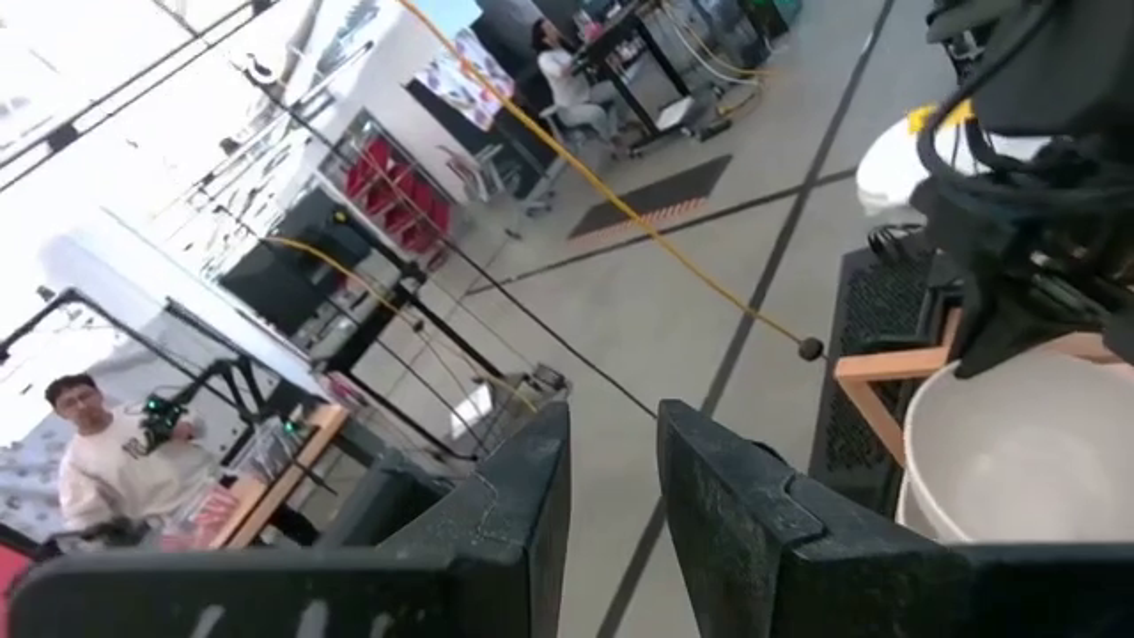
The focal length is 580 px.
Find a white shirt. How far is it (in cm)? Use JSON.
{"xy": [569, 85], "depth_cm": 437.1}
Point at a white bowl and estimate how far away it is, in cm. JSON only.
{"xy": [1021, 431], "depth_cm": 38.8}
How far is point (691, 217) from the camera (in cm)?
319.9
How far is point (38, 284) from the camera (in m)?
3.306
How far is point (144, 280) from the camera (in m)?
3.590
